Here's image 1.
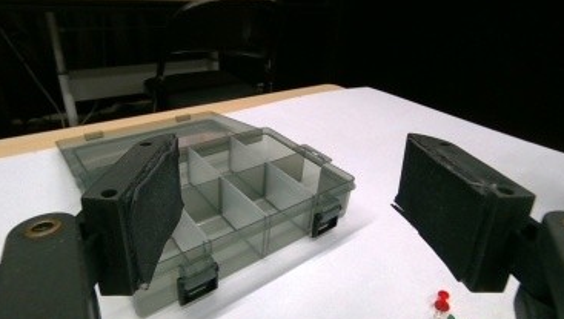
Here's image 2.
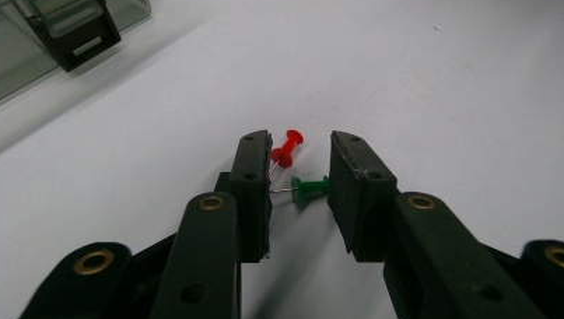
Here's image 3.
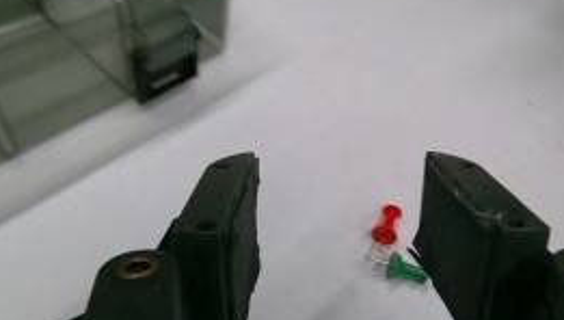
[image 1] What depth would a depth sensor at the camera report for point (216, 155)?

13.8 inches

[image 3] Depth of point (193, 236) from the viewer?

3.0 inches

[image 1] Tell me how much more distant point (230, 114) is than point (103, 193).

17.1 inches

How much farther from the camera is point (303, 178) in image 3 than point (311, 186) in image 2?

2.7 inches

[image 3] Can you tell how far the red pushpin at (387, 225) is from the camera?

6.3 inches

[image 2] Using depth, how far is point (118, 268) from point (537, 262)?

3.0 inches

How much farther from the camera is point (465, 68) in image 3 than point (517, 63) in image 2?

3.1 inches

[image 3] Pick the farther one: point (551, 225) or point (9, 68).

Point (551, 225)

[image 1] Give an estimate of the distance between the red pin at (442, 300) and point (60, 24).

65.4 inches

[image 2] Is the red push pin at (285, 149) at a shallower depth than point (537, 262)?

No

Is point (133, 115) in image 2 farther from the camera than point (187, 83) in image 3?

No

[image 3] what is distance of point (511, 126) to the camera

8.4 inches

